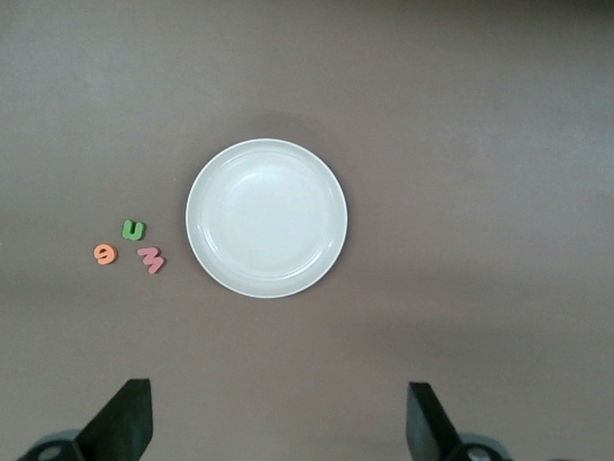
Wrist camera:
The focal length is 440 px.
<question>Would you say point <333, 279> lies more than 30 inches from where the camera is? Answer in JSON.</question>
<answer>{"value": false}</answer>
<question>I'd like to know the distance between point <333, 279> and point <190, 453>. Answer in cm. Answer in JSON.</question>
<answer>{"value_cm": 32.0}</answer>
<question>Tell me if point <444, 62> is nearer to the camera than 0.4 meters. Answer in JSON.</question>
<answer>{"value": false}</answer>
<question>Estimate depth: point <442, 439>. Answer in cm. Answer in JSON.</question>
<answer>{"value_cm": 11.3}</answer>
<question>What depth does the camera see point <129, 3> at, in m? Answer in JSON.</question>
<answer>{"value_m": 0.520}</answer>
